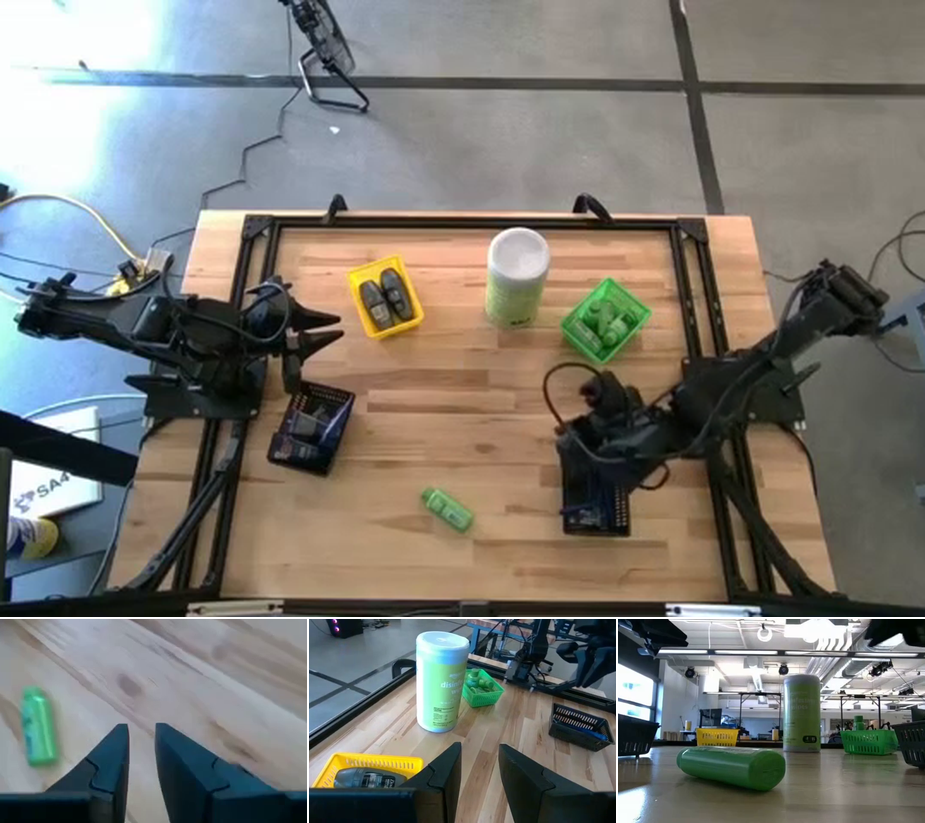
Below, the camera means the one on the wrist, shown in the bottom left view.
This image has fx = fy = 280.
the green bottle at (37, 727) - width (centimetres) = 3.6
the green bottle at (37, 727) z distance from camera (centimetres) = 32.6
the green bottle at (37, 727) len (centimetres) = 10.0
